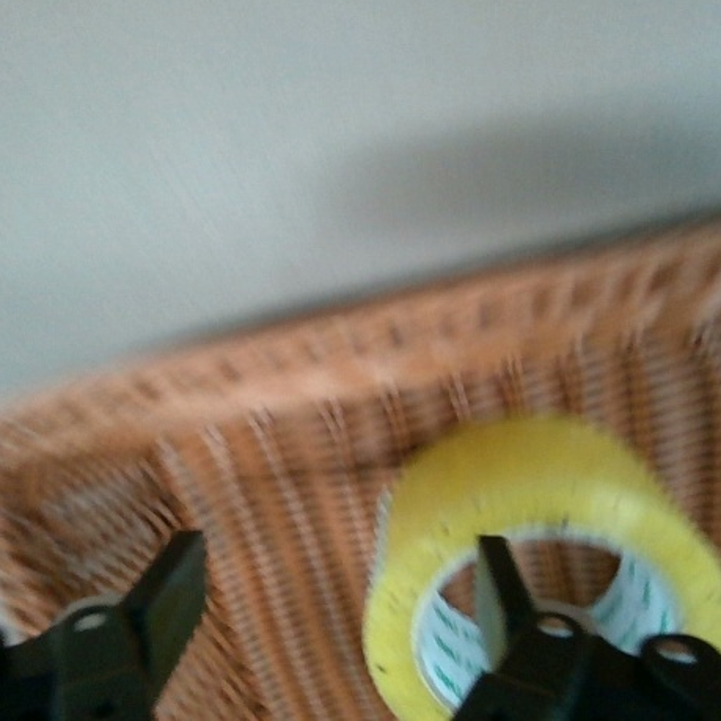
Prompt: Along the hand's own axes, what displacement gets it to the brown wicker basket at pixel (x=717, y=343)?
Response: right: 126 mm, up: 61 mm, forward: 49 mm

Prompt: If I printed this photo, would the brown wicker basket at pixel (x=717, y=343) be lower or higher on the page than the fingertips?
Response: higher

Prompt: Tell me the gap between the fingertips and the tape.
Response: 60 mm

